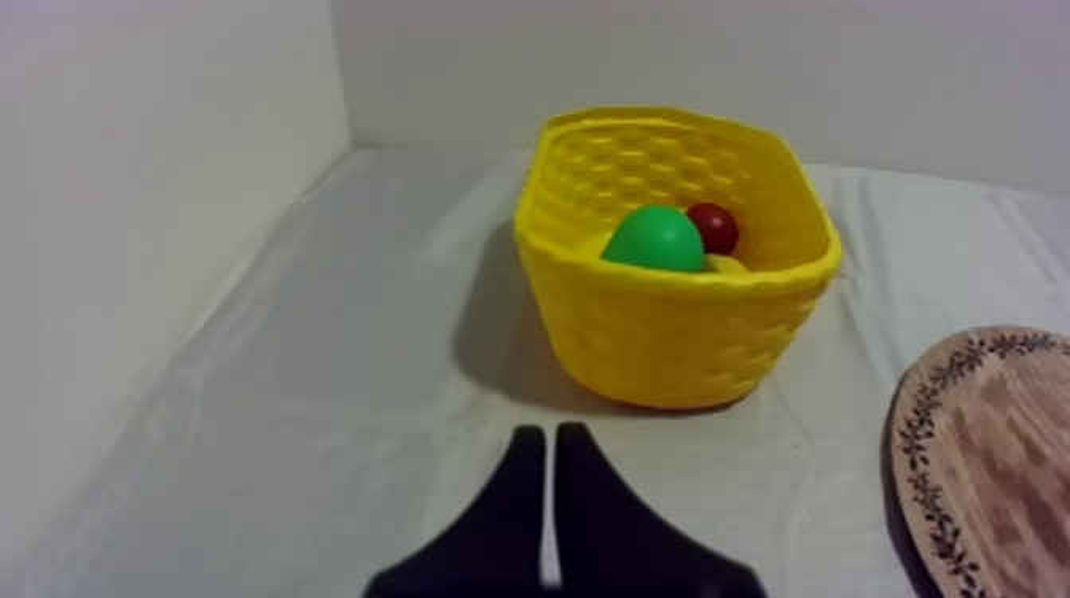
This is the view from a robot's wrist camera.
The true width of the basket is 7.2 inches.
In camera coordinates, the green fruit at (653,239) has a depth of 16.1 inches.
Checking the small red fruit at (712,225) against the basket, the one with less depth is the basket.
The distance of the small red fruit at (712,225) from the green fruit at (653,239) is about 3.3 inches.
